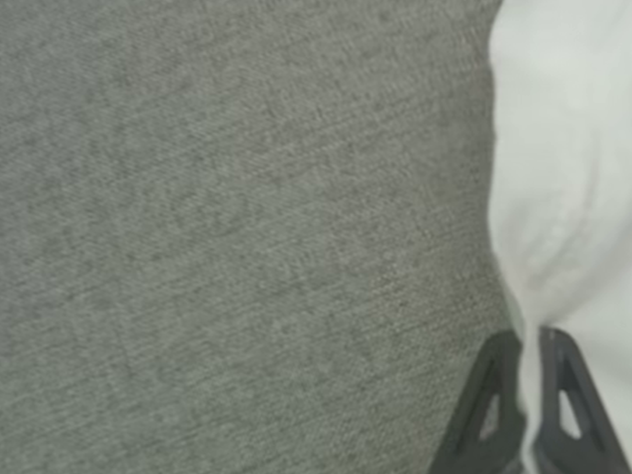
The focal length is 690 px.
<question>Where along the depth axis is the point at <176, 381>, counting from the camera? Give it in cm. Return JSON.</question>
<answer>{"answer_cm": 13.9}</answer>
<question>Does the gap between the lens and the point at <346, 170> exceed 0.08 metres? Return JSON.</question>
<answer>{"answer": true}</answer>
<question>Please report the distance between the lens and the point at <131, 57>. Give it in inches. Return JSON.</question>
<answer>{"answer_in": 6.2}</answer>
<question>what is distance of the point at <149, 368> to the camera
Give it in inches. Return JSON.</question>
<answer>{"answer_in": 5.5}</answer>
